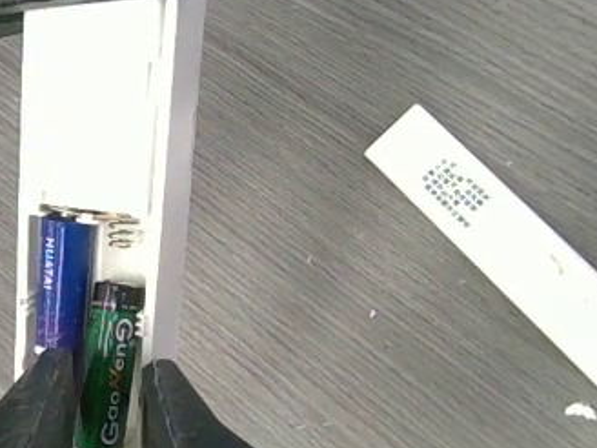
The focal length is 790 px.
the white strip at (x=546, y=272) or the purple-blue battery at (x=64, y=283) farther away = white strip
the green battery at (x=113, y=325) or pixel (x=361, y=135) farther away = pixel (x=361, y=135)
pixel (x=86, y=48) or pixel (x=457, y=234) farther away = pixel (x=457, y=234)
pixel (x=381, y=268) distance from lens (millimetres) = 339
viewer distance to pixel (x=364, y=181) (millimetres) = 345
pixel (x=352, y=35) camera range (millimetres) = 355
